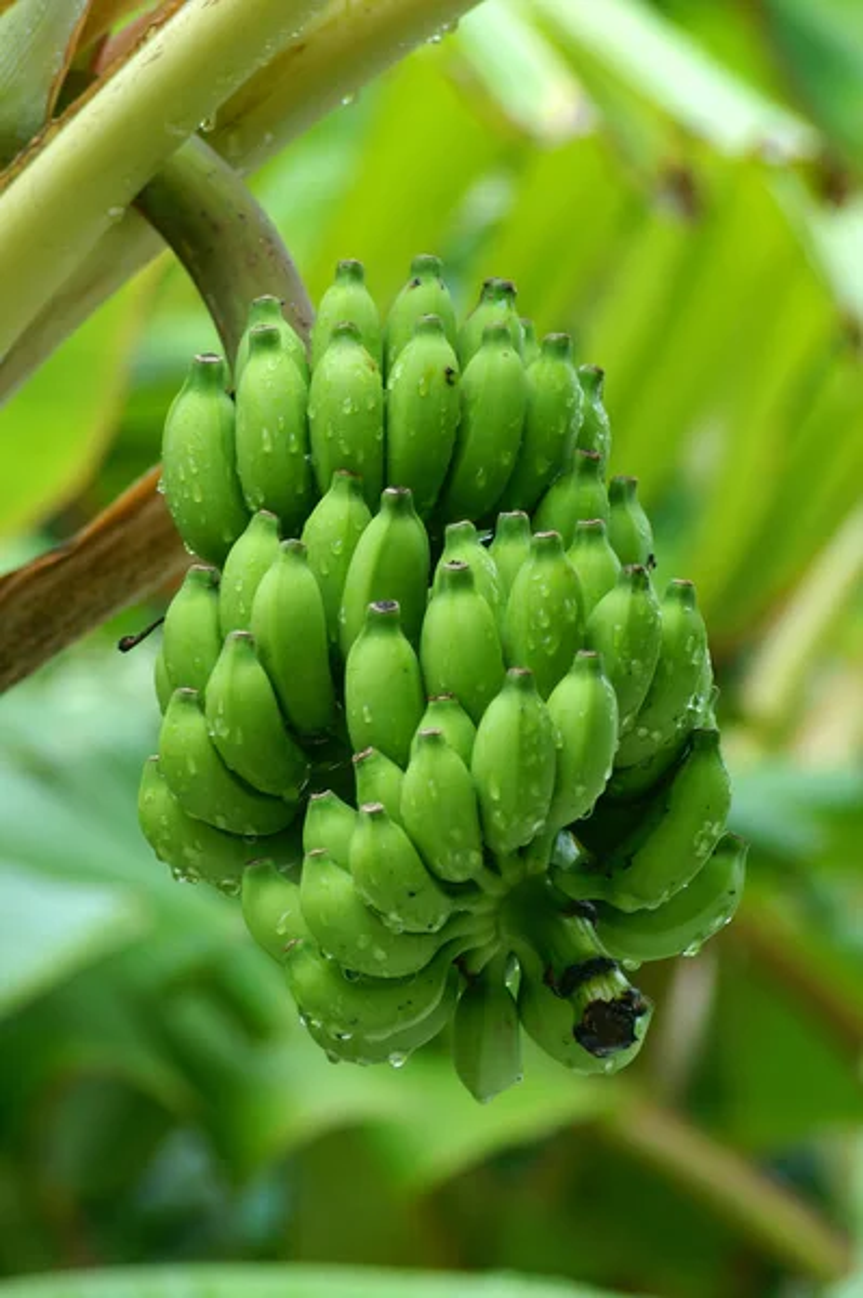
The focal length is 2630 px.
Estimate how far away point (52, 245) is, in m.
1.33
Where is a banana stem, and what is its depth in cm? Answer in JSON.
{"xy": [223, 241], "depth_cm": 131.2}
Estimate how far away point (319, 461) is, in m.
1.27
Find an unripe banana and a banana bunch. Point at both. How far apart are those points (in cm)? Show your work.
Unripe banana: at (204, 464), depth ~ 127.4 cm
Banana bunch: at (431, 684), depth ~ 121.8 cm
Difference in the image plane ~ 15.3 cm
Depth difference = 127.4 - 121.8 = 5.6 cm
Total distance = sqrt(difference in the image plane**2 + depth difference**2) = sqrt(15.3**2 + 5.6**2) = 16.3 cm
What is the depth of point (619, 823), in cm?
129.6
